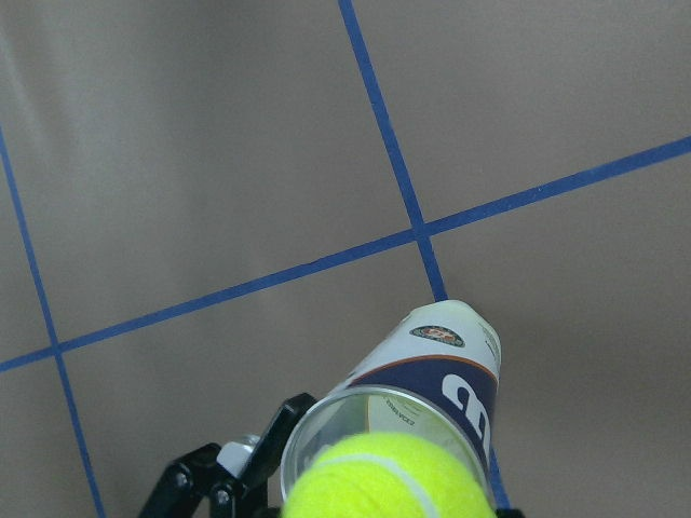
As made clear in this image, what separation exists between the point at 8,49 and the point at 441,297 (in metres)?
0.508

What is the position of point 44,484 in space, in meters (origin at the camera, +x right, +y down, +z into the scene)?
(-0.325, 0.245, 0.535)

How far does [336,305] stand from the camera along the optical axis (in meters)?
0.407

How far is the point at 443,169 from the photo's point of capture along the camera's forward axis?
371mm

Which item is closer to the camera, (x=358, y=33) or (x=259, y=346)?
(x=358, y=33)

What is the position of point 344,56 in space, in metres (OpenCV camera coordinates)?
(-0.001, -0.158, 0.391)

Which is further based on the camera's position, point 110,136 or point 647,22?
point 110,136

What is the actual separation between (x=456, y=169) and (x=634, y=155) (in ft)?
0.380

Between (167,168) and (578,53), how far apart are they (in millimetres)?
346

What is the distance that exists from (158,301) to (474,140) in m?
0.317

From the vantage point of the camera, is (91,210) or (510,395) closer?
(510,395)

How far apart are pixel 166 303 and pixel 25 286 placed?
18.2 centimetres

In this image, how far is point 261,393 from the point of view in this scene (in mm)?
436

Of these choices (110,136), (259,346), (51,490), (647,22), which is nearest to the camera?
(647,22)

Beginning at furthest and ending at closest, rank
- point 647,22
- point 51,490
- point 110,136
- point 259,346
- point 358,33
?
point 51,490, point 110,136, point 259,346, point 358,33, point 647,22

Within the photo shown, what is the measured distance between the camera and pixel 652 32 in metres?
0.320

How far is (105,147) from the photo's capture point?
0.478m

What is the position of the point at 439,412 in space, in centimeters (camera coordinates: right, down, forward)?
(3.2, 5.2, 16.7)

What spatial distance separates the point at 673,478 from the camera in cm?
33.0

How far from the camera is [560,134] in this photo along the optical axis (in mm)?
342

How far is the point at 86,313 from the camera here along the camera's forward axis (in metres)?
0.500

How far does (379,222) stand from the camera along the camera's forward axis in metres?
0.390

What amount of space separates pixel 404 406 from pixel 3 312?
53.7 cm
